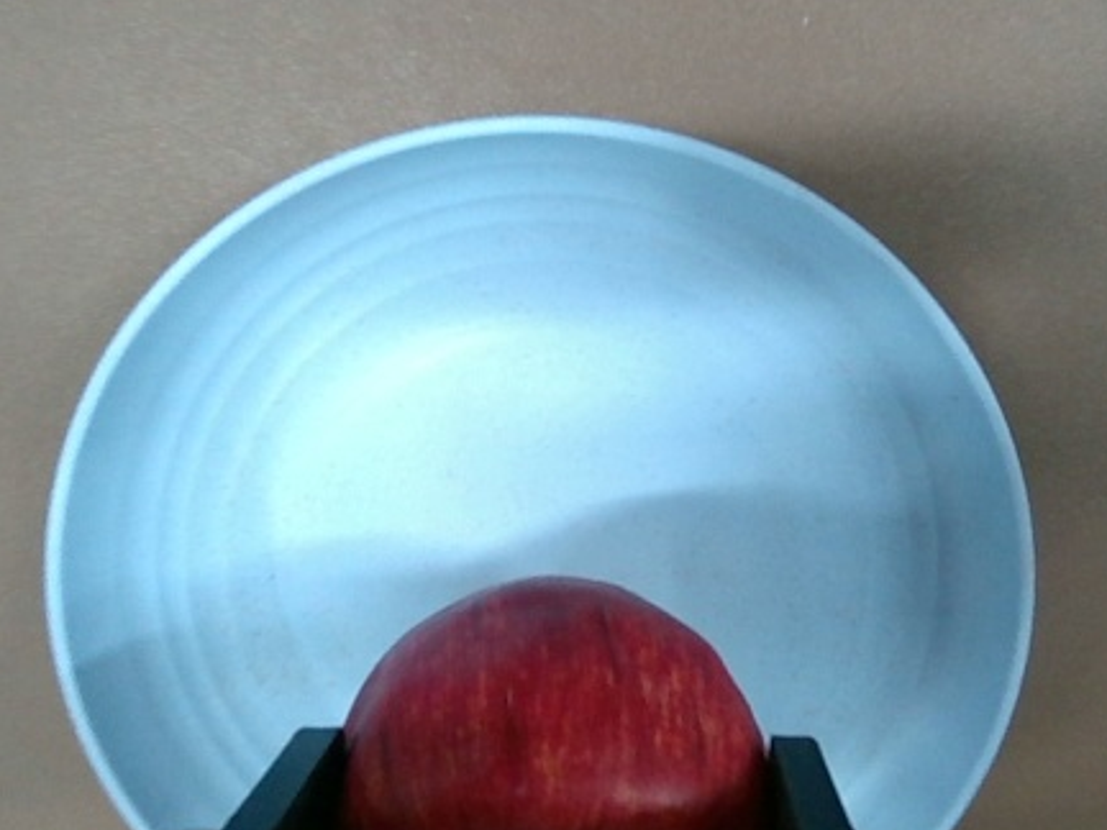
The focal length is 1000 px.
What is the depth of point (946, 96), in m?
0.202
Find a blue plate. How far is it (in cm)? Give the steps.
Pixel: (488, 352)
Edge pixels: (58, 473), (1021, 486)
Apparent span = √((1021 - 58)² + (486 - 473)²) = 963 px
Physical span ≈ 18.7 cm
Distance = focal length × physical span / apparent span = 1000 × 18.7 / 963 = 19.4 cm
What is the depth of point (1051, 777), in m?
0.243
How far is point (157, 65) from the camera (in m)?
0.197
